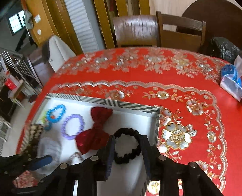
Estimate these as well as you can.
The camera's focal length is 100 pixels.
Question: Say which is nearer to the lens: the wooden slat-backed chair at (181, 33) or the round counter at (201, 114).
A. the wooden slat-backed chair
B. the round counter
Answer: B

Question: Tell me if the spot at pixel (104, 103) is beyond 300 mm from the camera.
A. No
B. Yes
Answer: A

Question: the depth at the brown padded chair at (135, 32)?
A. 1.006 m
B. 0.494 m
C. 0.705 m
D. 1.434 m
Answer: C

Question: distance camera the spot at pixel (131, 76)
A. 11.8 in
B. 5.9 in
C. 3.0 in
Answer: A

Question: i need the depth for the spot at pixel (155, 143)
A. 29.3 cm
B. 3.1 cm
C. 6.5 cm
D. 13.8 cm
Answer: D

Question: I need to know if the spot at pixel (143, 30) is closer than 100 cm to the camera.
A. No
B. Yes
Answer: B

